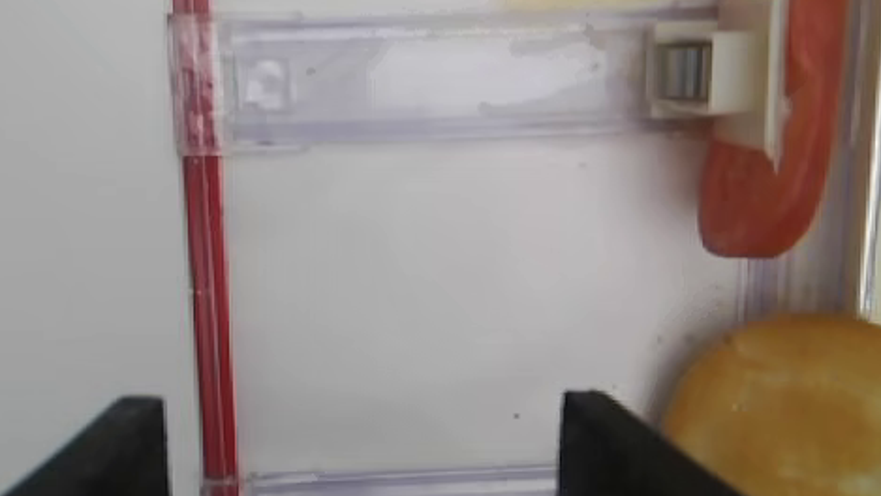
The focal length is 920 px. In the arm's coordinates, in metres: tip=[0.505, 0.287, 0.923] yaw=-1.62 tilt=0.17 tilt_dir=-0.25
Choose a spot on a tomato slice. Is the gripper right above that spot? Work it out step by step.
Tomato slice: at (759, 207)
Going straight down, the gripper lands at: (340, 233)
Offset right in the picture ≈ 0.101 m
Offset up in the picture ≈ 0.014 m
Picture right, in the arm's axes = (cos(yaw), sin(yaw)) = (cos(-1.62), sin(-1.62)) = (-0.049, -0.999)
Picture up, in the arm's axes = (-sin(yaw), cos(yaw)) = (0.999, -0.049)
Move = offset right × picture right + offset up × picture up = 0.101 × (-0.049, -0.999) + 0.014 × (0.999, -0.049) = (0.009, -0.102) m
New position = tip + move = (0.505, 0.287) + (0.009, -0.102) = (0.514, 0.185) m
Distance to move = √(0.009² + (-0.102)²) = 0.102 m
Lined up (within 0.02 m)? 0.102 ≥ 0.02, so no
